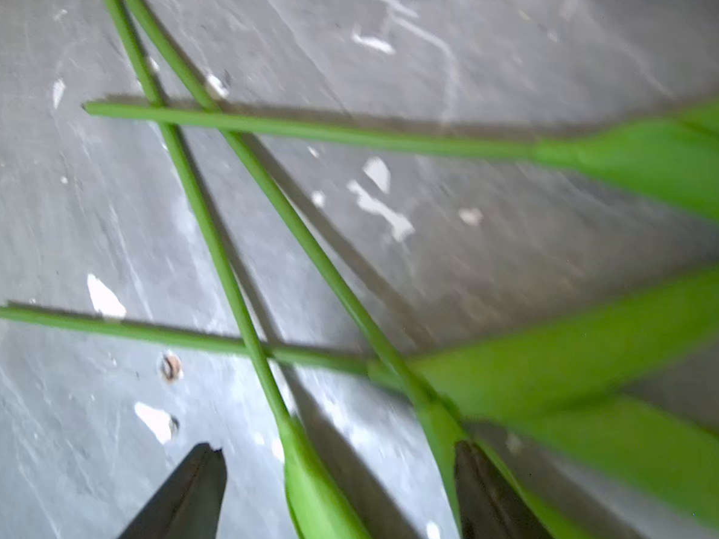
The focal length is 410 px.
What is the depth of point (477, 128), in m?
0.12
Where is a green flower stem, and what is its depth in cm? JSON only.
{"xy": [490, 149], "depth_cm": 12.1}
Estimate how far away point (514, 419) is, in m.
0.11
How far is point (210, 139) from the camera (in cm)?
14.7
